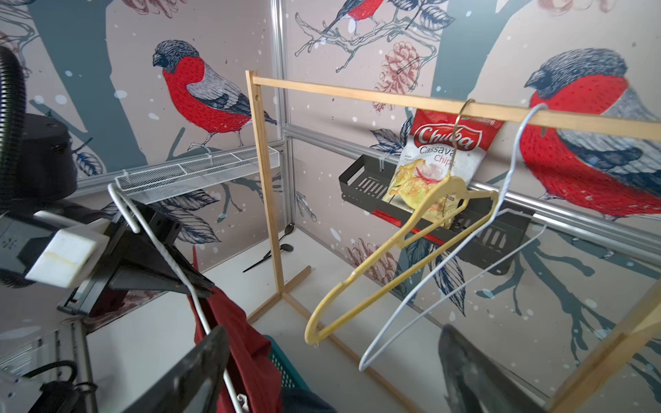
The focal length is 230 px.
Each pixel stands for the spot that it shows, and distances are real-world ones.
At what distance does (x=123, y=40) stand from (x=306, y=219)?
0.770 metres

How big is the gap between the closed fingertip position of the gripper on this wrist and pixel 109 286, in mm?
226

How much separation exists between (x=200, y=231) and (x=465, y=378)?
3.005ft

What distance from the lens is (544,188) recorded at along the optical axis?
0.464 metres

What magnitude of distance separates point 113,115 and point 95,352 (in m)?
0.562

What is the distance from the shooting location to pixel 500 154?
0.498 metres

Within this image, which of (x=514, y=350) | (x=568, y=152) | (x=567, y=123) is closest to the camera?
(x=567, y=123)

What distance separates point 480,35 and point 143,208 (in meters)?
0.618

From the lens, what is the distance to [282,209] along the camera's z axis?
108.3cm

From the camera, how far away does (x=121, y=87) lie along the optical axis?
1.845ft

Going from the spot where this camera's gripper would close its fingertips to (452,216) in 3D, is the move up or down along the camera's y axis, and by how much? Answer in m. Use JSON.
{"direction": "up", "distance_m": 0.027}

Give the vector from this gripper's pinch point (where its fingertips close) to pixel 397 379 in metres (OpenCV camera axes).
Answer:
(0.161, 0.348, 0.470)

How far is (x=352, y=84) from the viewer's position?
683 mm

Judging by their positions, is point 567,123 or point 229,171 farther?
point 229,171

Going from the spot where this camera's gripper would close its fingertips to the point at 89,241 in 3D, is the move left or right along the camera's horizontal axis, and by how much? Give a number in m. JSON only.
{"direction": "left", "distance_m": 0.158}

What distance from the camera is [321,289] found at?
0.781 meters

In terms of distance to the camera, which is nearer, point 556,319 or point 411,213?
point 411,213

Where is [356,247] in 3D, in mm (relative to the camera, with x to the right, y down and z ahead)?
(97, 157, 896)

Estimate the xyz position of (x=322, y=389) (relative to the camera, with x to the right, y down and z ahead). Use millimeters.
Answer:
(-20, 403, 539)

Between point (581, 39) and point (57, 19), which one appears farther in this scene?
point (57, 19)

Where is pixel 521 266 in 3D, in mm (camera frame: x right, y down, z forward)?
(445, 136, 543)

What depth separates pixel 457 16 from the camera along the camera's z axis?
47.0 cm

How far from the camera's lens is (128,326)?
2.143ft

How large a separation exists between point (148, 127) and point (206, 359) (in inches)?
29.54

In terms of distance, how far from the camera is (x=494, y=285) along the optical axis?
0.600 m

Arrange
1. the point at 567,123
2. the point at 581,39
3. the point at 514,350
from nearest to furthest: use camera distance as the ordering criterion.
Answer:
the point at 567,123
the point at 581,39
the point at 514,350

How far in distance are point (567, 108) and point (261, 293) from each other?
2.785ft
